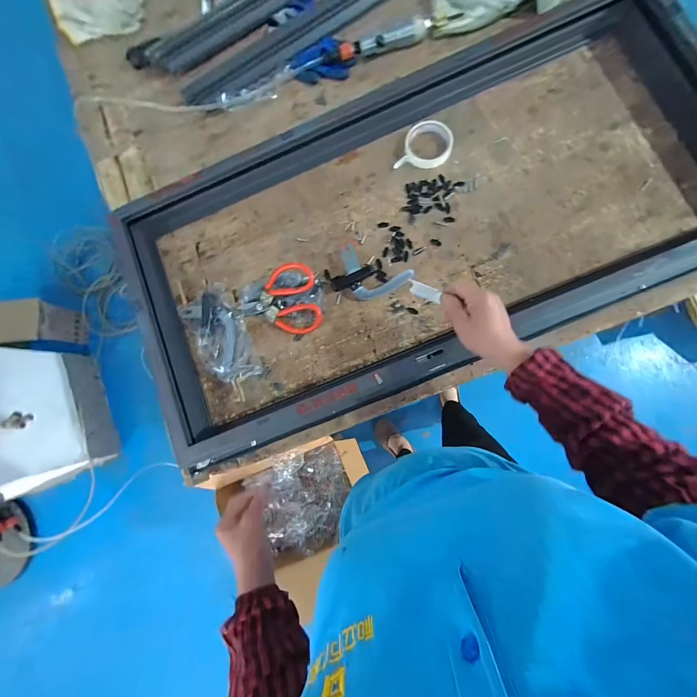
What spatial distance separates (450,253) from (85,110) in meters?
0.896

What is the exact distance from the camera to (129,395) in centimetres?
162.6

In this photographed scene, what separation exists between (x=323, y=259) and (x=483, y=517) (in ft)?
1.687

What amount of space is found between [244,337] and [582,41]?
2.915 ft

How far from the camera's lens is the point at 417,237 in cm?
59.4

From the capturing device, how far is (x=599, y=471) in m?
0.330

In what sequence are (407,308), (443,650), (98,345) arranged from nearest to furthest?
(443,650) < (407,308) < (98,345)

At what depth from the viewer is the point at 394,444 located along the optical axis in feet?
4.205

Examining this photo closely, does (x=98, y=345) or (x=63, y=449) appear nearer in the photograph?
(x=63, y=449)

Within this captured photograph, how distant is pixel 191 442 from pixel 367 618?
438 millimetres

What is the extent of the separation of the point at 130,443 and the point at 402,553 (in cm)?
180.9

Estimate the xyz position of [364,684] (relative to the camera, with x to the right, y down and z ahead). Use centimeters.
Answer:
(1.0, 21.0, 18.8)

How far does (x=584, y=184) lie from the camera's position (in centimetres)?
56.8

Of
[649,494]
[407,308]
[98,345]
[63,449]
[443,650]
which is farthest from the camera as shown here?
[98,345]

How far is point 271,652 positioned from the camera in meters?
0.352

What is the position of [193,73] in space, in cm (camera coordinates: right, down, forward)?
(-35.7, -63.3, 69.4)

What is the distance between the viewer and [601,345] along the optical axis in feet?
4.205

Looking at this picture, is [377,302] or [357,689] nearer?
[357,689]

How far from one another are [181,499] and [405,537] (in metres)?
1.900

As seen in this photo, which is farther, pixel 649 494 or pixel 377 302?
pixel 377 302

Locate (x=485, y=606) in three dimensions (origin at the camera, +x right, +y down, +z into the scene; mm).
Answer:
(86, 162, 189)

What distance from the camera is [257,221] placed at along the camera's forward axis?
2.120 feet

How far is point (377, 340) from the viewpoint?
588 millimetres
